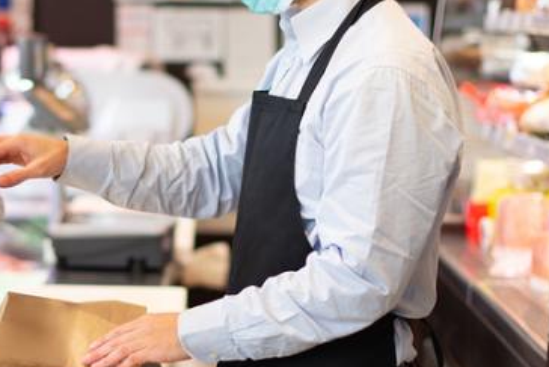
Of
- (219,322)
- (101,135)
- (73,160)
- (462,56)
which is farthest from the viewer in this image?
(101,135)

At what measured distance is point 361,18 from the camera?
2.15 meters

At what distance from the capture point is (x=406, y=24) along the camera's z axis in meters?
2.14

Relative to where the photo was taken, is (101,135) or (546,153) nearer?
(546,153)

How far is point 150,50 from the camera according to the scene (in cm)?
719

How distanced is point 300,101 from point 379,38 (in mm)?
184

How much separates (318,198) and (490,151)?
8.99 ft

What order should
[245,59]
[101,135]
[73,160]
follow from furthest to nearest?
[245,59] → [101,135] → [73,160]

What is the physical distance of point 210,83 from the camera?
7126 millimetres

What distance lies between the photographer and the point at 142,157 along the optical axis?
247cm

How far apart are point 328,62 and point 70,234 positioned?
1.89m

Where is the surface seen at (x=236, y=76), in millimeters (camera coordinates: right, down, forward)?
(-219, -609, 7224)

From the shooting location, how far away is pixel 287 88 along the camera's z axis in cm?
227

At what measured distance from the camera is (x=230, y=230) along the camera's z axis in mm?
6935

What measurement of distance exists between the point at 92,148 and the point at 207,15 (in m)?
4.87

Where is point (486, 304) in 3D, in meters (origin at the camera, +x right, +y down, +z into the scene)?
(0.55, 0.31, 3.35)

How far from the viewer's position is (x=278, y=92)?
229cm

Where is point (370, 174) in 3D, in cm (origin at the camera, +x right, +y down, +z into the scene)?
(14, -1, 194)

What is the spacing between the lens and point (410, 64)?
6.62 ft

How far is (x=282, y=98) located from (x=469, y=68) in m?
2.38

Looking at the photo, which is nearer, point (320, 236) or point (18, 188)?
point (320, 236)

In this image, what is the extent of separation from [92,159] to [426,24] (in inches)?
197

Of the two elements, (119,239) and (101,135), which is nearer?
(119,239)
